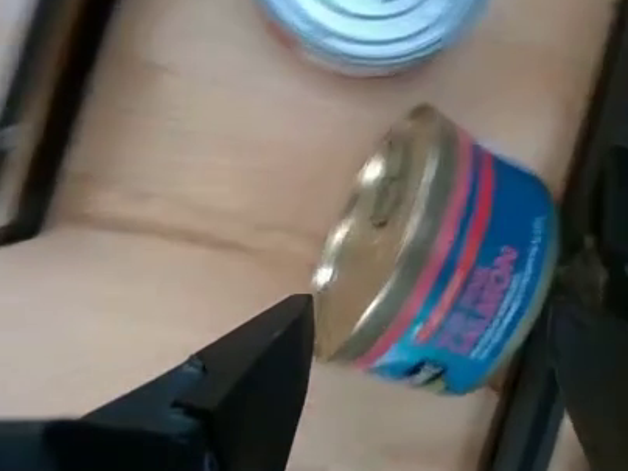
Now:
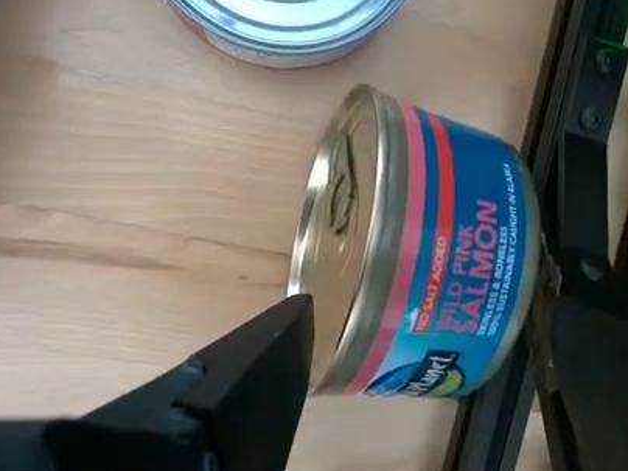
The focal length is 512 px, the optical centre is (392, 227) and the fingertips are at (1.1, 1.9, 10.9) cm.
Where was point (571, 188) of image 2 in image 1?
[617, 194]
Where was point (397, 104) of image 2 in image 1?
[453, 126]
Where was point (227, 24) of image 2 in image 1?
[315, 37]
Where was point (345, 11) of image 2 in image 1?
[418, 29]
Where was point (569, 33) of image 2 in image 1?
[621, 52]
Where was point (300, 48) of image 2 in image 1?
[376, 61]
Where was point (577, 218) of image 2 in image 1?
[622, 223]
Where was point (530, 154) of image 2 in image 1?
[581, 158]
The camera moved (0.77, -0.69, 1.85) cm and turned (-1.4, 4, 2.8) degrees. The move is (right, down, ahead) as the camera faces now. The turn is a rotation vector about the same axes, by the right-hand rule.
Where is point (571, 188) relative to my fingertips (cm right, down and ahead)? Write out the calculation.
In image 1: (617, 194)
Lens distortion: small
Without the rotation = (617, 194) rotated by (1.4, -4, -2.8) degrees = (574, 173)
Shift in y = 173 - 188 = -15 px
Pixels from centre = 173 - 227 = -54 px
Depth = (focal length · move down - pixels from centre · move ahead) / shift = (512 · (-0.69) - (-54) · 1.85) / (-15) = (-353.28 - (-99.9)) / (-15) = -253.38 / (-15) = 16.9 cm
Right of the camera = (x - centre x) · depth / focal length = (571 - 392) · 16.9 / 512 = 5.9 cm
Down from the camera = (y - centre y) · depth / focal length = (188 - 227) · 16.9 / 512 = -1.3 cm
From the fingertips = (right, down, depth) - fingertips = (5.9, -1.3, 16.9) - (1.1, 1.9, 10.9) = (4.8, -3.2, 6.0) cm
Between the fingers? no
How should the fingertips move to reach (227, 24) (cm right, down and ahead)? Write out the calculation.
In image 1: (315, 37)
Lens distortion: small
Without the rotation = (315, 37) rotated by (1.4, -4, -2.8) degrees = (267, 25)
Shift in x = 267 - 227 = 40 px
Pixels from centre = 267 - 392 = -125 px
Depth = (focal length · move right - pixels from centre · move ahead) / shift = (512 · 0.77 - (-125) · 1.85) / 40 = (394.24 - (-231.25)) / 40 = 625.49 / 40 = 15.6 cm
Right of the camera = (x - centre x) · depth / focal length = (227 - 392) · 15.6 / 512 = -5.0 cm
Down from the camera = (y - centre y) · depth / focal length = (24 - 227) · 15.6 / 512 = -6.2 cm
From the fingertips = (right, down, depth) - fingertips = (-5.0, -6.2, 15.6) - (1.1, 1.9, 10.9) = (-6.1, -8.1, 4.7) cm
Between the fingers? no
